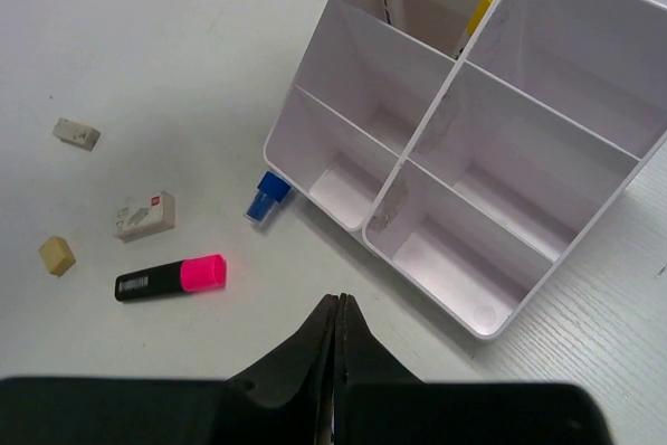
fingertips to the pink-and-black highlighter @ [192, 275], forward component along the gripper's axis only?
12.7cm
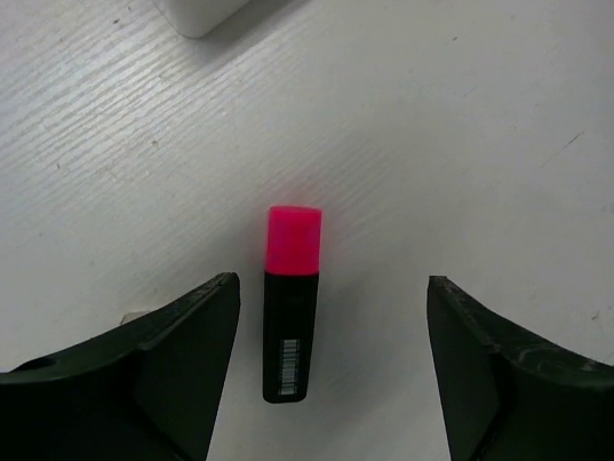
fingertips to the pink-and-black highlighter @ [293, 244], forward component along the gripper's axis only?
5.4cm
